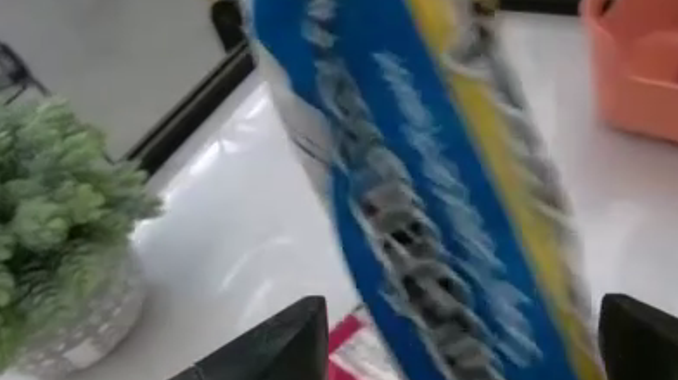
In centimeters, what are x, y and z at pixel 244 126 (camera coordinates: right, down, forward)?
(-7.3, -4.9, 46.6)

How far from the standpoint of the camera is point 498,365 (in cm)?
8.5

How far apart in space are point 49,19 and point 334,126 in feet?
11.700

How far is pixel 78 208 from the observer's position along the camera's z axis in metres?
0.275

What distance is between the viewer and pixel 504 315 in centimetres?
8.3

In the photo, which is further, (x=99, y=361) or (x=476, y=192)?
(x=99, y=361)

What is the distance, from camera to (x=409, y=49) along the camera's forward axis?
77 millimetres

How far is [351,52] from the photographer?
0.079 meters

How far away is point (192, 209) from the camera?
411mm

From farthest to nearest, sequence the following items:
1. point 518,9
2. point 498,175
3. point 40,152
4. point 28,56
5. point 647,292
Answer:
point 28,56, point 518,9, point 40,152, point 647,292, point 498,175

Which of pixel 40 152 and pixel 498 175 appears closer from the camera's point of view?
pixel 498 175

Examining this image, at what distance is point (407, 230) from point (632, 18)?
39.6cm

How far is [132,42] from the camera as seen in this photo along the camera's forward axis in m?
2.790

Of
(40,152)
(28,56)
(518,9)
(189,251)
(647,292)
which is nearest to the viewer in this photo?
(647,292)

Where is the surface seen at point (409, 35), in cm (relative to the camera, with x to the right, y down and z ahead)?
(1.0, -2.1, 7.6)

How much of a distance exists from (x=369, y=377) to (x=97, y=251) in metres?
0.145

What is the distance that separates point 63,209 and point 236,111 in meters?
0.232

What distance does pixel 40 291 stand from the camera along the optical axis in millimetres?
269

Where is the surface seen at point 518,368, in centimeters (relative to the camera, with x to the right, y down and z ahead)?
(2.8, 2.8, 8.5)

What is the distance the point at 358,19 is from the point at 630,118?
0.318 m

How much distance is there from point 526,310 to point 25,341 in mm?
263

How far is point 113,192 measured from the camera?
0.310m

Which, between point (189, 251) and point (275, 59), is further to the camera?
point (189, 251)
